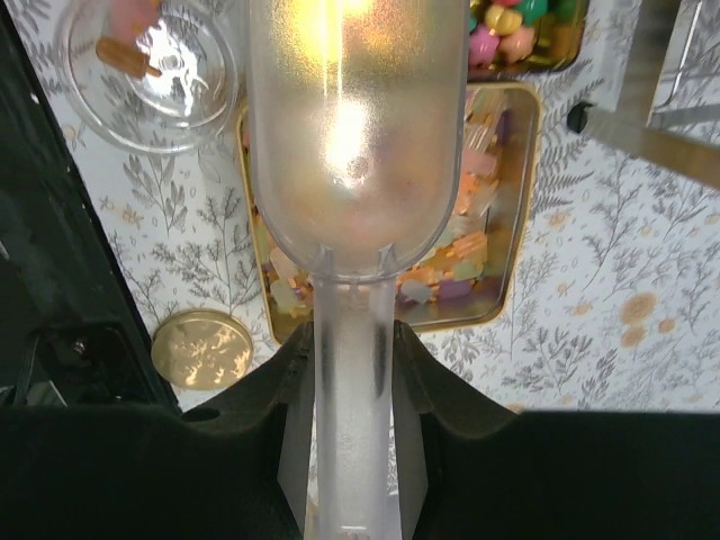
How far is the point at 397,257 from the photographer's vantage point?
0.418ft

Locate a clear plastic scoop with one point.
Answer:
(351,136)

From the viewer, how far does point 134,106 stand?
27.6 centimetres

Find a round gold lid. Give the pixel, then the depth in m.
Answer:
(201,348), 0.372 m

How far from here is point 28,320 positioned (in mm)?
342

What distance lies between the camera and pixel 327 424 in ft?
0.42

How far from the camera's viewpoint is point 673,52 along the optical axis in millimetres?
317

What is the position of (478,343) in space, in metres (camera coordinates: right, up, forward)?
(0.118, -0.068, 0.441)

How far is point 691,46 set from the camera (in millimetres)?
317

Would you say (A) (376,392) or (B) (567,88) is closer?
(A) (376,392)

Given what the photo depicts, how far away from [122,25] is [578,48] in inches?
10.33

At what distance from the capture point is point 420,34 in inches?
4.16

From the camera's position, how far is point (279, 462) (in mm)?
71

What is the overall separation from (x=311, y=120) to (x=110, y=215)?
0.843 feet

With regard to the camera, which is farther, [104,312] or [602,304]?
[602,304]

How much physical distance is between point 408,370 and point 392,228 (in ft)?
0.14

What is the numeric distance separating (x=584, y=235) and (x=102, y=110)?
0.39m

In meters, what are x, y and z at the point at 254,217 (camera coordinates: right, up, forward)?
(-0.073, 0.040, 0.307)

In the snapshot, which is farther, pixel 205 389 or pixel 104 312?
pixel 205 389

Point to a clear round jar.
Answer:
(152,62)
